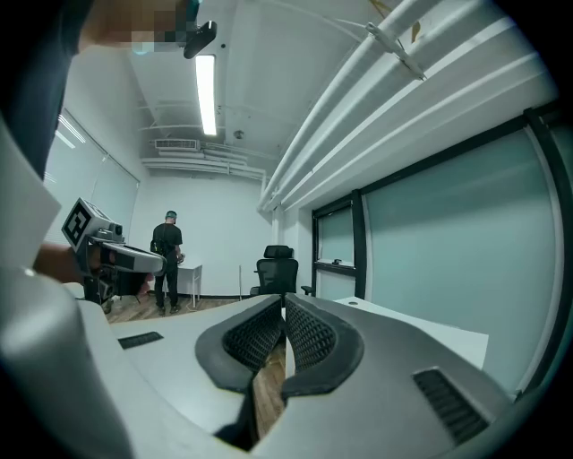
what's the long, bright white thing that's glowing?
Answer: it's a light fixture on the ceiling.
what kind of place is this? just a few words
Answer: a mostly bare office room
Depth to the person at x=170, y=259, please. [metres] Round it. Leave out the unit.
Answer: 1.7
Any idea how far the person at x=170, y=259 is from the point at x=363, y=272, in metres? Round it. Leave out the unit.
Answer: 2.6
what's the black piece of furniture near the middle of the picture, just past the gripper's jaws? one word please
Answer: chair
